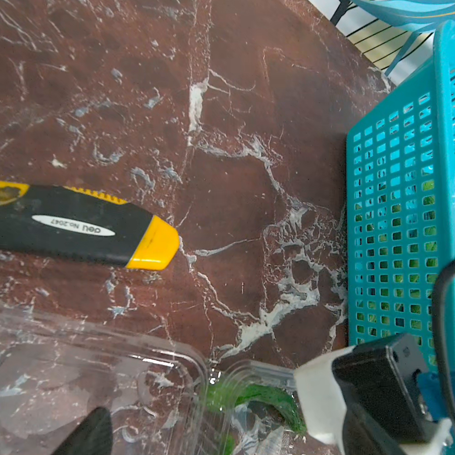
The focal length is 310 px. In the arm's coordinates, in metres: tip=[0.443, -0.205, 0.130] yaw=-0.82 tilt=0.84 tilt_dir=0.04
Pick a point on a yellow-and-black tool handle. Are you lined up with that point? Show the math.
Yellow-and-black tool handle: at (72, 223)
Spot straight below the gripper: (119, 355)
Gap right in the picture ≈ -0.032 m
Gap up in the picture ≈ 0.068 m
Picture right, in the arm's axes = (cos(yaw), sin(yaw)) = (cos(-0.82), sin(-0.82)) = (0.682, -0.731)
Picture up, in the arm's axes = (-sin(yaw), cos(yaw)) = (0.731, 0.682)
Move = gap right × picture right + gap up × picture up = -0.032 × (0.682, -0.731) + 0.068 × (0.731, 0.682) = (0.028, 0.070) m
Goal = tip + move = (0.443, -0.205) + (0.028, 0.070) = (0.471, -0.135) m
Distance to move = √(0.028² + 0.070²) = 0.075 m
Lined up (within 0.02 m)? 0.075 ≥ 0.02, so no
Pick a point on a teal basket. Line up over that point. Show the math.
Teal basket: at (447, 154)
Spot straight below the gripper: (119, 355)
Gap right in the picture ≈ 0.185 m
Gap up in the picture ≈ 0.123 m
Picture right, in the arm's axes = (cos(yaw), sin(yaw)) = (cos(-0.82), sin(-0.82)) = (0.682, -0.731)
Picture up, in the arm's axes = (-sin(yaw), cos(yaw)) = (0.731, 0.682)
Move = gap right × picture right + gap up × picture up = 0.185 × (0.682, -0.731) + 0.123 × (0.731, 0.682) = (0.216, -0.051) m
Goal = tip + move = (0.443, -0.205) + (0.216, -0.051) = (0.659, -0.256) m
Distance to move = √(0.216² + (-0.051)²) = 0.222 m
Already lined up (within 0.02 m)? 0.222 ≥ 0.02, so no
